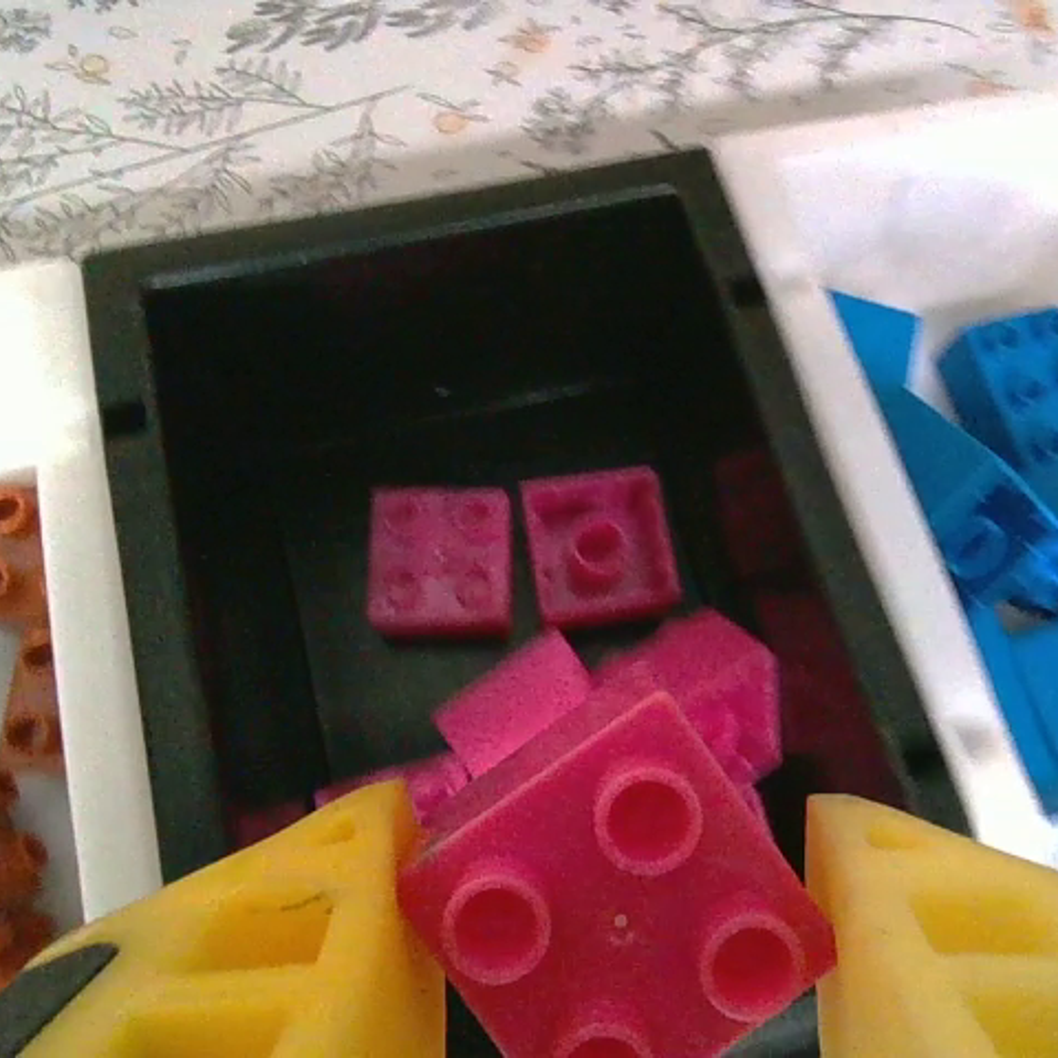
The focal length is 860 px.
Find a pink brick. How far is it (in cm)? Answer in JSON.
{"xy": [598, 534], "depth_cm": 20.1}
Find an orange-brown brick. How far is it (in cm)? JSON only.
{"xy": [1, 594], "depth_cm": 18.3}
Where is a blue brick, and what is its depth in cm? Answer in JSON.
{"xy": [878, 329], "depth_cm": 21.2}
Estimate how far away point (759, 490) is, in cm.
16.3
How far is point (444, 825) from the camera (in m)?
0.081
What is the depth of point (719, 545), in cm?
19.2
